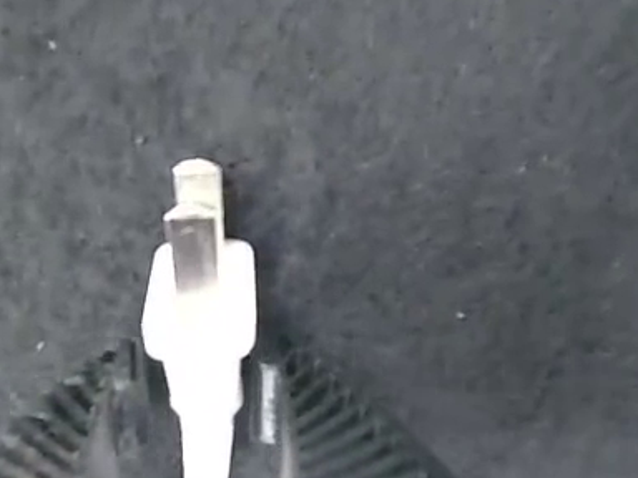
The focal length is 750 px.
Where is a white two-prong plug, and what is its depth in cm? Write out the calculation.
Location: (195, 306)
Opposite edges: (141, 322), (254, 332)
Apparent size = √((254 - 141)² + (332 - 322)²) = 113 px
Real size ≈ 1.6 cm
Depth = focal length × real size / apparent size = 750 × 1.6 / 113 = 10.6 cm
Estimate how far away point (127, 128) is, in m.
0.104
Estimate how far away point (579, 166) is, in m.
0.106
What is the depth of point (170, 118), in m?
0.104
